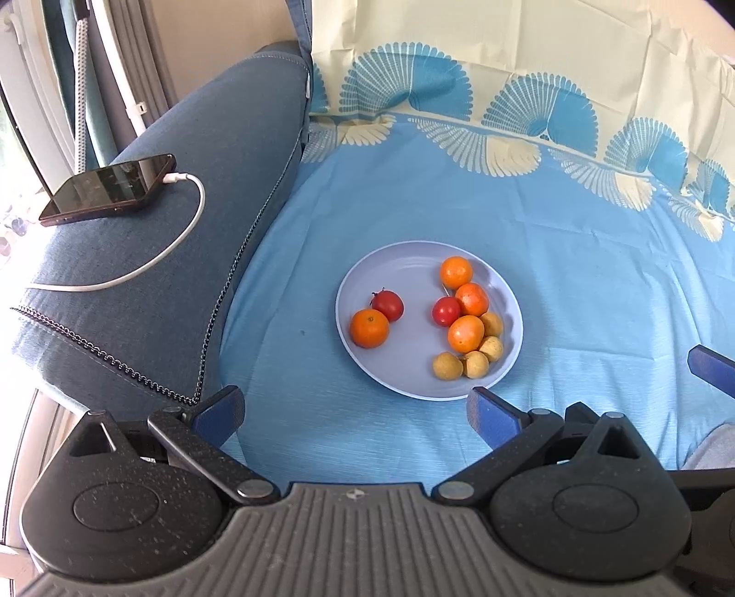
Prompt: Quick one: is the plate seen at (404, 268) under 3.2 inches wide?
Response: No

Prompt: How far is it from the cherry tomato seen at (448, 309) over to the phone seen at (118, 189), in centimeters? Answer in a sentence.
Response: Measured in 3D, the distance from the cherry tomato seen at (448, 309) to the phone seen at (118, 189) is 33.8 centimeters.

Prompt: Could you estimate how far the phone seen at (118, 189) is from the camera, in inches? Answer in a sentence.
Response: The camera is separated from the phone seen at (118, 189) by 9.4 inches.

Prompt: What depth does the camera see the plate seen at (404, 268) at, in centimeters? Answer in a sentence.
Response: From where the picture was taken, the plate seen at (404, 268) is about 38.5 centimeters away.

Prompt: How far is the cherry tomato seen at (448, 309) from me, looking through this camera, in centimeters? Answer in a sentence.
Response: The distance from the camera to the cherry tomato seen at (448, 309) is 33.6 centimeters.

